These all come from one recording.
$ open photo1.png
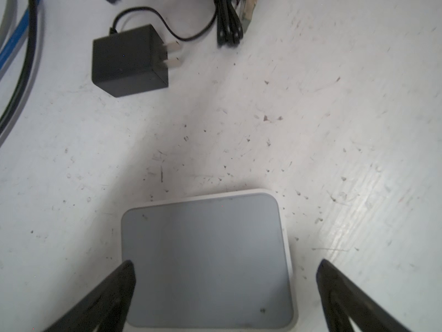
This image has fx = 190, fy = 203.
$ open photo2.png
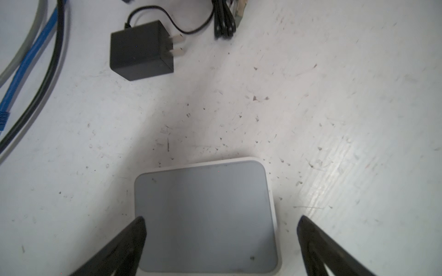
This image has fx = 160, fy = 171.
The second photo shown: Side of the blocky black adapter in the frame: left.
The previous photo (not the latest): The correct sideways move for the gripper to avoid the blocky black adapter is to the right.
